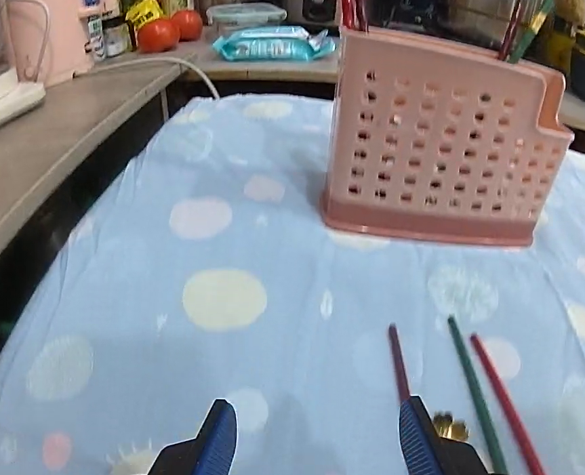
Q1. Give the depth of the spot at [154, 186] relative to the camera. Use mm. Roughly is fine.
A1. The camera is separated from the spot at [154, 186] by 354 millimetres.

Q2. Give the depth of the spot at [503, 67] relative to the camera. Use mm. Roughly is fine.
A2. The camera is separated from the spot at [503, 67] by 228 millimetres.

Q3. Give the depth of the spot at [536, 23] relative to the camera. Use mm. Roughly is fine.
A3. The camera is separated from the spot at [536, 23] by 251 millimetres.

